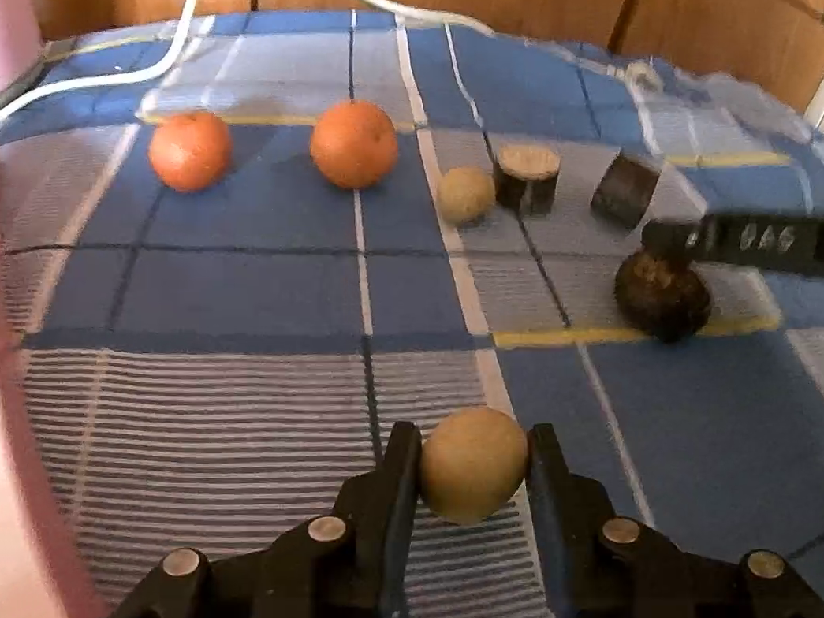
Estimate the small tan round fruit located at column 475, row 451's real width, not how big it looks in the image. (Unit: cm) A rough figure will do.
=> 3 centimeters
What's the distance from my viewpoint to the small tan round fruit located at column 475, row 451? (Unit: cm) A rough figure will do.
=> 10 centimeters or so.
